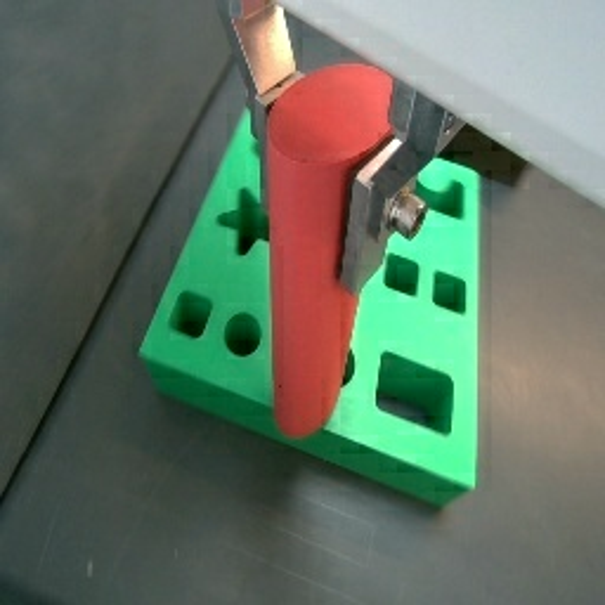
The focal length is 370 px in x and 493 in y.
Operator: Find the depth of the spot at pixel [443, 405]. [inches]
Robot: 10.8 in
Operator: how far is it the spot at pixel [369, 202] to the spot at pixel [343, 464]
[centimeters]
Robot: 19.5 cm
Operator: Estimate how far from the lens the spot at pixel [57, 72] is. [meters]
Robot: 0.303 m
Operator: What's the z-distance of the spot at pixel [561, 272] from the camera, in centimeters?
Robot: 37.8 cm
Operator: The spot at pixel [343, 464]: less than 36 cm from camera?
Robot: yep
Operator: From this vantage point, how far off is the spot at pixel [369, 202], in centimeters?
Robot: 11.5 cm
